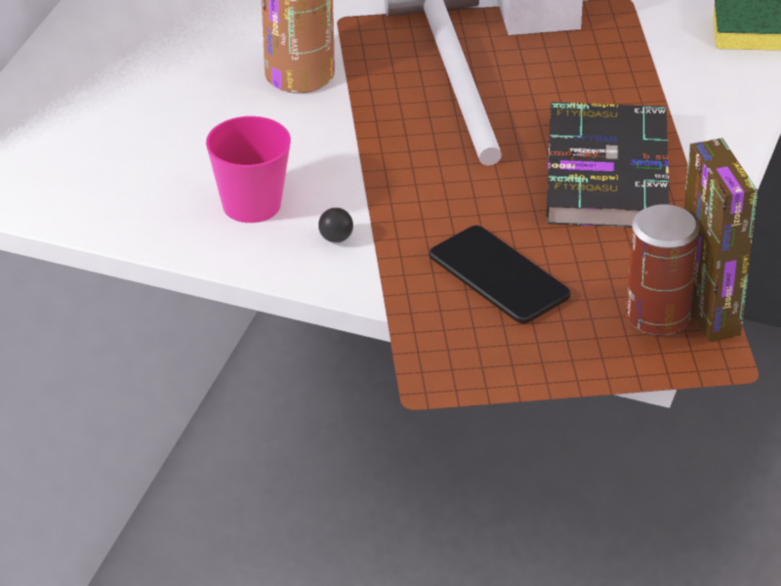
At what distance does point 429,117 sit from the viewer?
276.2cm

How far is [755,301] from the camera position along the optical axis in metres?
3.864

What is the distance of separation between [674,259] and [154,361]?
1.280m

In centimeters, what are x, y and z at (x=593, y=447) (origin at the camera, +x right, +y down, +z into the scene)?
(30.2, 23.1, 367.3)

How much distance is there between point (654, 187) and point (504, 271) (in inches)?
8.04

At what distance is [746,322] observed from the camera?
12.757ft

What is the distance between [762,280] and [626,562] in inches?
22.82

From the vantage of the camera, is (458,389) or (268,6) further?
(268,6)

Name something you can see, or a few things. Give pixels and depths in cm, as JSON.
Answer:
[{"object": "ball", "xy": [335, 225], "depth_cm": 256.7}, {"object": "cup", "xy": [249, 166], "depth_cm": 255.4}]

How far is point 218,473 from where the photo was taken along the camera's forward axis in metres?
3.635

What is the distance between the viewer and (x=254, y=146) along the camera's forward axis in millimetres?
2637

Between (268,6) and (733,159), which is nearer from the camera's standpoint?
(733,159)

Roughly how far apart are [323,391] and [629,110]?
1.159 metres

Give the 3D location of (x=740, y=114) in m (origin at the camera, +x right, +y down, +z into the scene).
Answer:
(0.393, -0.200, 2.764)

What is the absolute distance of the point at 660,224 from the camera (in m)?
2.419

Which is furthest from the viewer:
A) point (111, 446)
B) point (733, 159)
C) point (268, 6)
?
point (111, 446)

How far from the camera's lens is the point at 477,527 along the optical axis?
3547mm

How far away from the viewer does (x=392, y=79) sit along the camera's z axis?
2818 millimetres
